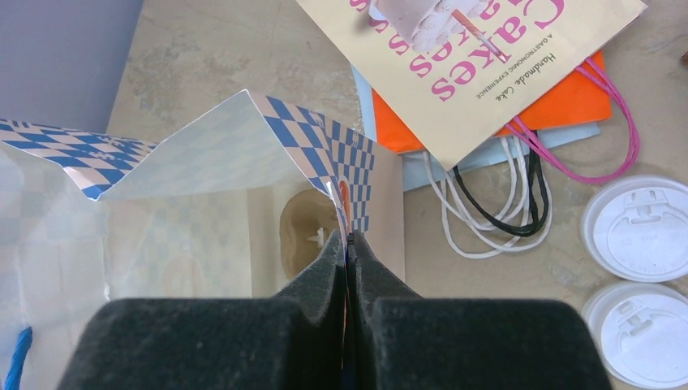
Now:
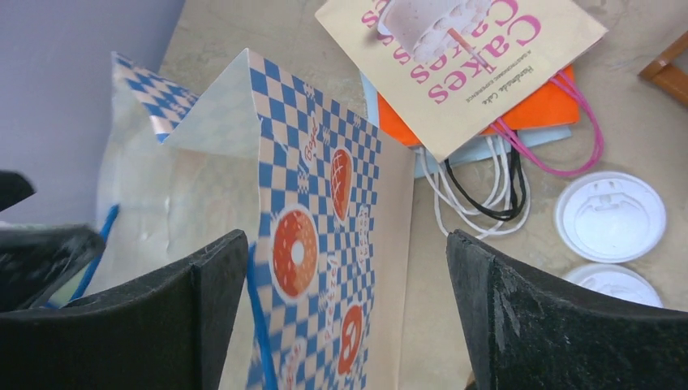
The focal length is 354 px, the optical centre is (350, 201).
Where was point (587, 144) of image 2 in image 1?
[619, 142]
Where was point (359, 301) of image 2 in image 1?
hidden
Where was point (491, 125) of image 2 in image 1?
[506, 125]
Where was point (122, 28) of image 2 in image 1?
[76, 22]
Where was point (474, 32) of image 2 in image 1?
[483, 14]
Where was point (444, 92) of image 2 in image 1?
[450, 87]
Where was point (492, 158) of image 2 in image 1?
[507, 162]
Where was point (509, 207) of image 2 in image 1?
[528, 219]
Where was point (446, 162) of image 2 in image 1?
[455, 169]
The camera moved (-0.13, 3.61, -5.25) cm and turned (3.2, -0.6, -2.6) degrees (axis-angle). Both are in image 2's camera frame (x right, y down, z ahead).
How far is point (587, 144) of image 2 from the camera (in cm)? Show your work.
In image 1: (619, 142)
Lens distortion: small
With the camera's turn undone = (619, 142) rotated by (-3.2, 0.6, 2.6) degrees = (625, 174)
Disparity in x = 625 - 587 = 38 px
Pixels from centre = 625 - 350 = 275 px
Depth = (focal length * move right - pixels from centre * move ahead) / disparity = (354 * (-0.13) - 275 * (-5.25)) / 38 = (-46.02 - (-1443.75)) / 38 = 1397.73 / 38 = 36.8 cm
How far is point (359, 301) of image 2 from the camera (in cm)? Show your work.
In image 1: hidden, so can't triangulate
Depth ~ 27.9 cm
